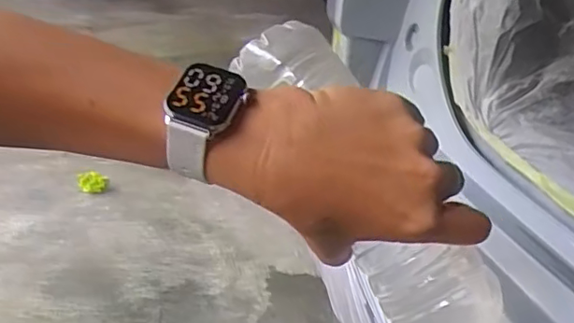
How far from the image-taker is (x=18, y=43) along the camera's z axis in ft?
1.046

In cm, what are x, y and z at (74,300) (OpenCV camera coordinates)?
(-47.6, 31.1, 131.9)

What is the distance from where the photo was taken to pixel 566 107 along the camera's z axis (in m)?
0.524

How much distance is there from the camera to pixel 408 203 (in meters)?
0.319

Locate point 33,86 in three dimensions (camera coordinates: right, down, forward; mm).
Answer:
(-139, -41, 322)

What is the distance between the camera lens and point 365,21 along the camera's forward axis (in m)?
0.730

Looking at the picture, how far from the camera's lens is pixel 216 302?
1383 mm

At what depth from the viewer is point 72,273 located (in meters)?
1.412

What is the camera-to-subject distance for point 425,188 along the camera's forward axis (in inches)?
12.58

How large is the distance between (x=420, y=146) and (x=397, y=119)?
0.019m

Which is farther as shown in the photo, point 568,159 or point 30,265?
point 30,265

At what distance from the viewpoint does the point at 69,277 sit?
1.397 meters

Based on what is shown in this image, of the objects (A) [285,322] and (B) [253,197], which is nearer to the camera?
(B) [253,197]

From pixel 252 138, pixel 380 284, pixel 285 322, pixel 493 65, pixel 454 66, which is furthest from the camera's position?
pixel 285 322

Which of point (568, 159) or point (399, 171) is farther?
point (568, 159)

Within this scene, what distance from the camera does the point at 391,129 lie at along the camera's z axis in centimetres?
32.0

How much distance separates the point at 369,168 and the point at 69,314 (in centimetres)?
114.1

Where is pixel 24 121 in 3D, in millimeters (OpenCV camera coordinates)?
(-149, -23, 334)

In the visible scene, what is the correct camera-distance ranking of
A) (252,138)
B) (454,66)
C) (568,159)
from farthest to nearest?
1. (454,66)
2. (568,159)
3. (252,138)

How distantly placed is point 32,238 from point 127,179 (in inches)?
13.20

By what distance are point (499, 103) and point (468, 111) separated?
0.037 meters

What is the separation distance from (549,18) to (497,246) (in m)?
0.229

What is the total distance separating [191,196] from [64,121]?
55.82 inches
